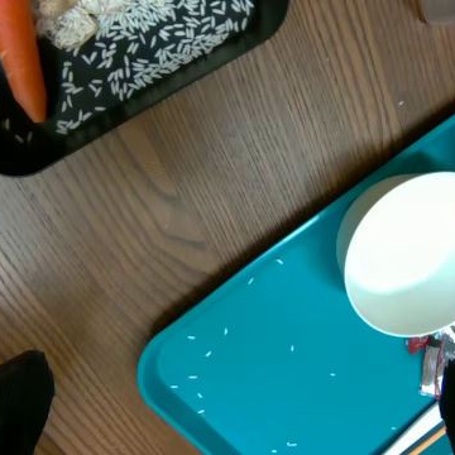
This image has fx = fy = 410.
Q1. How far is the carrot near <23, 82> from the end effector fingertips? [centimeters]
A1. 20.4

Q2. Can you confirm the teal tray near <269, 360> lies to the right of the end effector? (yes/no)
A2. Yes

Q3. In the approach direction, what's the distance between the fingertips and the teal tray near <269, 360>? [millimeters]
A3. 180

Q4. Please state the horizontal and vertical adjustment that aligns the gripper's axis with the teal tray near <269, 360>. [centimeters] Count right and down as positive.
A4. 1.8, 17.0

